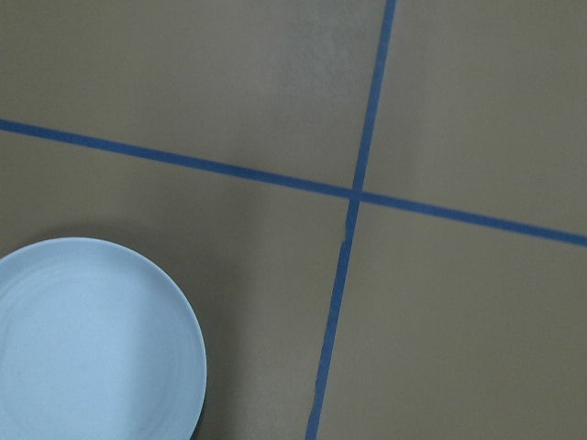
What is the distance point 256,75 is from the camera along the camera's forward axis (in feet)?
1.35

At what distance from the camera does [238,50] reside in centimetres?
41.5

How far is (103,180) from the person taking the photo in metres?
0.40

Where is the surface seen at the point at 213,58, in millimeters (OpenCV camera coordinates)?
(-79, -156, 413)

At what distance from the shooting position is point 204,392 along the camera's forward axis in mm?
360

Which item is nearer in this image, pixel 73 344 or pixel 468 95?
pixel 73 344

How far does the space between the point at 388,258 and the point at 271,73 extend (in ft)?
0.69

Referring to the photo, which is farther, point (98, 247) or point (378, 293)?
point (378, 293)

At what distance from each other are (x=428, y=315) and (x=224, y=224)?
211 mm

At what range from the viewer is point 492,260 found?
0.41 metres

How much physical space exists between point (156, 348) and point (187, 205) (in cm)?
13.4

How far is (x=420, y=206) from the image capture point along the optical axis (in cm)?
40.8

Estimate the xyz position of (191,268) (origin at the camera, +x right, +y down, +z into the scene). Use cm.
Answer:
(-9.7, 4.6, 39.7)

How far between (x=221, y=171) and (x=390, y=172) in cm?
16.2

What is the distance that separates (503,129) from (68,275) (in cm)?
43.6

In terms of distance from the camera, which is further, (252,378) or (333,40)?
(333,40)

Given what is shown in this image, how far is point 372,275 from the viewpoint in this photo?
0.40 metres

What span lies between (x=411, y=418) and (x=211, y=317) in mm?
207

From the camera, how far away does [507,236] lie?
1.342 ft

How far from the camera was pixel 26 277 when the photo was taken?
14.79 inches

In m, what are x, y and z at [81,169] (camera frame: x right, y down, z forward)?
(-0.201, -0.047, 0.400)
